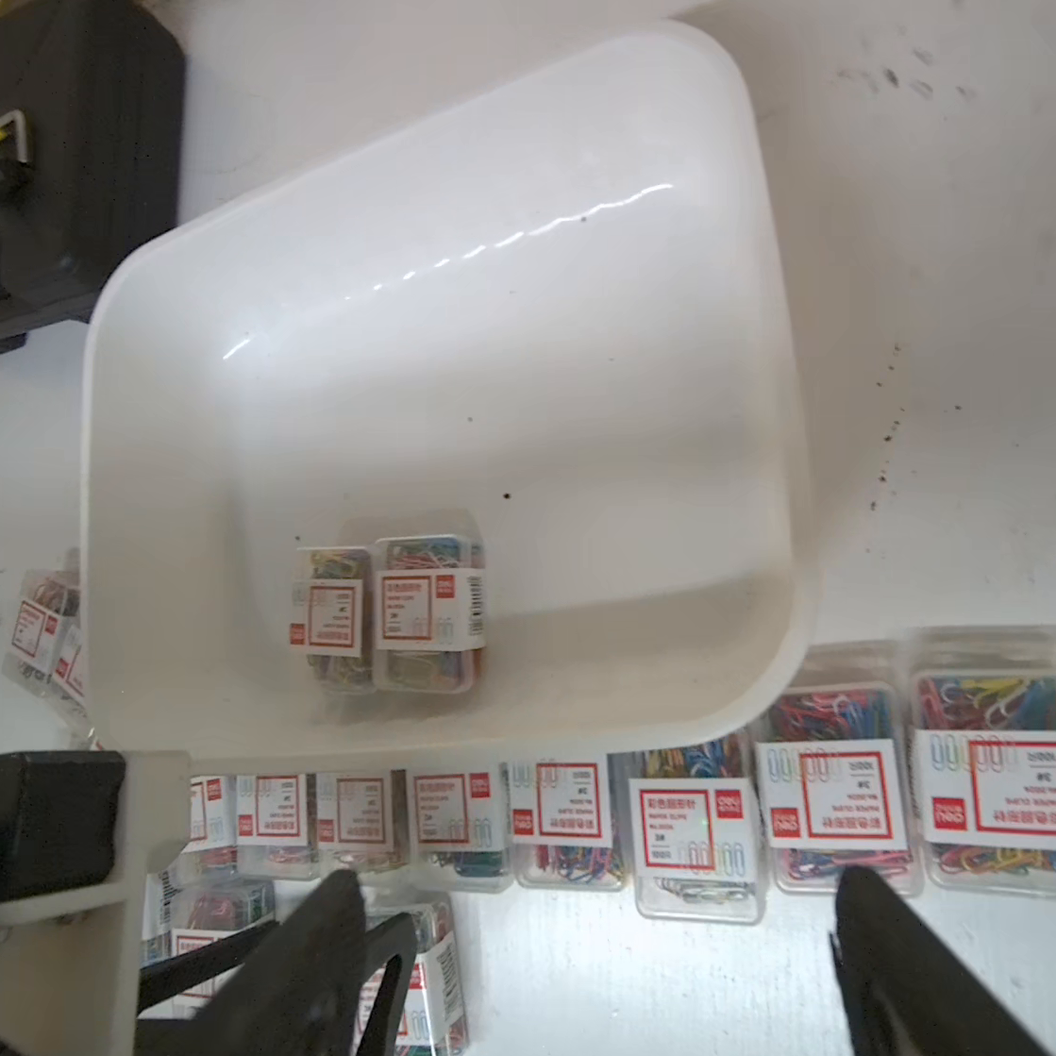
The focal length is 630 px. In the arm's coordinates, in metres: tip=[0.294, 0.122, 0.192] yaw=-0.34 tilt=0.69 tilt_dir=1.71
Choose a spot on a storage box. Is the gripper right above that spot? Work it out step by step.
Storage box: pixel (456, 318)
Where the gripper would land: (744, 748)
Gap right in the picture: about -0.144 m
Gap up in the picture: about 0.193 m
Picture right, in the arm's axes = (cos(yaw), sin(yaw)) = (cos(-0.34), sin(-0.34)) = (0.943, -0.333)
Picture up, in the arm's axes = (-sin(yaw), cos(yaw)) = (0.333, 0.943)
Move = gap right * picture right + gap up * picture up = -0.144 * (0.943, -0.333) + 0.193 * (0.333, 0.943) = (-0.072, 0.230) m
New position = tip + move = (0.294, 0.122) + (-0.072, 0.230) = (0.222, 0.352) m
Length of the move = sqrt((-0.072)^2 + 0.230^2) = 0.241 m
Lined up (within 0.02 m)? 0.241 >= 0.02, so no
